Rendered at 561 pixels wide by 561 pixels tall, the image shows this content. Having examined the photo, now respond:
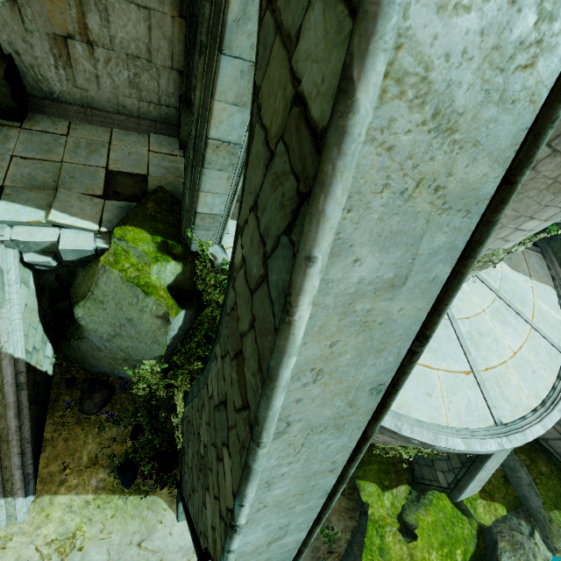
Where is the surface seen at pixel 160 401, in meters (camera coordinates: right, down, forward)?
(-3.19, 3.24, 7.48)

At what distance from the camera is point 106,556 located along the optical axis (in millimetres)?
6496

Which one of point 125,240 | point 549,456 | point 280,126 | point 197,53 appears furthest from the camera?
point 549,456

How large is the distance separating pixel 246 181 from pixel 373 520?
944cm

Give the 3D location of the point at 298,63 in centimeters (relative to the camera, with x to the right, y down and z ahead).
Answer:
(6, -77, 99)

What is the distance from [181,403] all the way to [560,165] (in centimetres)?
889

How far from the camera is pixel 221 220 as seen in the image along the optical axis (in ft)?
17.6

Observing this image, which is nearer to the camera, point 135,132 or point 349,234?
point 349,234

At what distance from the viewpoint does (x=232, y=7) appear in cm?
259

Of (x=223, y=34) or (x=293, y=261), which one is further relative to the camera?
(x=223, y=34)

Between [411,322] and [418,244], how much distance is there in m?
0.41

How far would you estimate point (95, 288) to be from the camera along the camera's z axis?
550cm

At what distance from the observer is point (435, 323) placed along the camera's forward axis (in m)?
1.28

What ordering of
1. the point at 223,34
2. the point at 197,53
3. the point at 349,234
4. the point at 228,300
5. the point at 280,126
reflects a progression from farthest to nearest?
the point at 197,53
the point at 223,34
the point at 228,300
the point at 280,126
the point at 349,234

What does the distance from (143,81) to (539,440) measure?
14328 millimetres

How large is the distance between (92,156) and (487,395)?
10.9 metres

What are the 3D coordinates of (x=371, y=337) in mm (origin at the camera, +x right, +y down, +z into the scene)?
(398, 248, 1231)

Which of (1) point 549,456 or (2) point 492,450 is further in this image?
(1) point 549,456

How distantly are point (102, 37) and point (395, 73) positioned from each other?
7292 millimetres

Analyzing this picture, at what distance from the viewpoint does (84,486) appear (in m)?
6.30

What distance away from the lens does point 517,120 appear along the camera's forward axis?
899mm

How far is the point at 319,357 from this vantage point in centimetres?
118

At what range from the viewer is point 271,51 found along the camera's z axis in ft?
4.12
